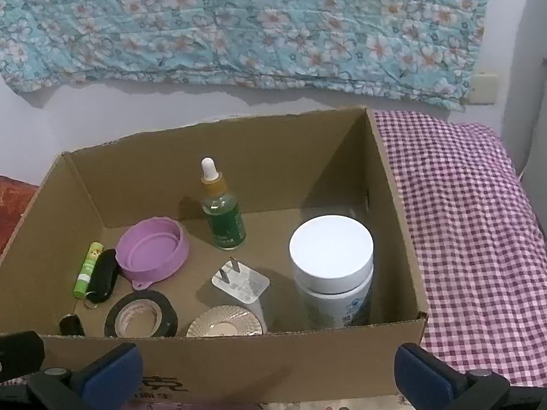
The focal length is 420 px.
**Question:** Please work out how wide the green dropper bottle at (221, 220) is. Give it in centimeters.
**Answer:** about 3 cm

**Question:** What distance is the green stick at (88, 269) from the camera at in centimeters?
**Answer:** about 40 cm

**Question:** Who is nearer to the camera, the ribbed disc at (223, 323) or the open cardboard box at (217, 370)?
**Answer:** the open cardboard box

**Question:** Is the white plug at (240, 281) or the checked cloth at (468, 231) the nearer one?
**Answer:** the white plug

